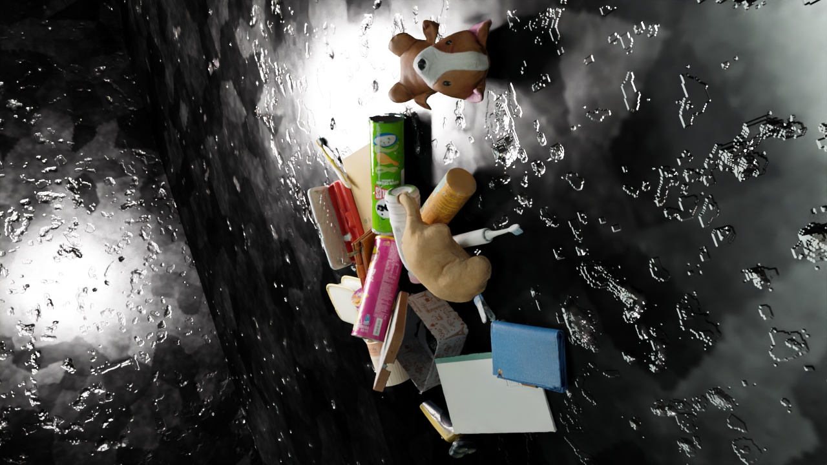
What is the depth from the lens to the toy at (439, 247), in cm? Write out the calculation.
Edges: (398, 198), (490, 275)
True size across the line of sight: about 21.3 cm
Size in pixels = sqrt((490 - 398)^2 + (275 - 198)^2) = 120 px
Focal length: about 590 px
Depth = focal length * true size / size in pixels = 590 * 21.3 / 120 = 104.7 cm
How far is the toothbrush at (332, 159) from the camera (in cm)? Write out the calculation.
Edges: (319, 137), (352, 187)
True size across the line of sight: about 14.1 cm
Size in pixels = sqrt((352 - 319)^2 + (187 - 137)^2) = 60 px
Depth = focal length * true size / size in pixels = 590 * 14.1 / 60 = 138.7 cm
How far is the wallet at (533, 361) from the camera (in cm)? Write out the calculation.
Edges: (491, 355), (565, 355)
True size across the line of sight: about 12.2 cm
Size in pixels = 565 - 491 = 74 px
Depth = focal length * true size / size in pixels = 590 * 12.2 / 74 = 97.3 cm
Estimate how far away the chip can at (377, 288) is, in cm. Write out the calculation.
Edges: (392, 237), (367, 339)
True size across the line of sight: about 21.5 cm
Size in pixels = sqrt((392 - 367)^2 + (339 - 237)^2) = 105 px
Depth = focal length * true size / size in pixels = 590 * 21.5 / 105 = 120.8 cm
